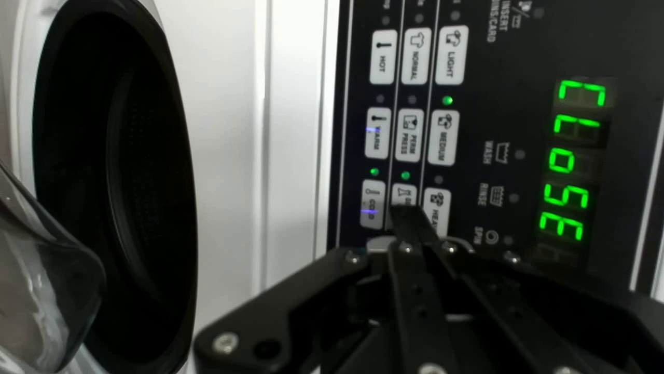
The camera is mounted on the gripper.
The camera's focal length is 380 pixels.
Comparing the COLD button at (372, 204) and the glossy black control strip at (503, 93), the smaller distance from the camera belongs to the glossy black control strip.
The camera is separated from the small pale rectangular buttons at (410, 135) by 186 millimetres.
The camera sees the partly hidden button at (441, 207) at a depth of 181 millimetres.
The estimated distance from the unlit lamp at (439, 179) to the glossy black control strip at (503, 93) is 46 millimetres.
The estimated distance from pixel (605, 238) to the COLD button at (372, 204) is 101 millimetres.
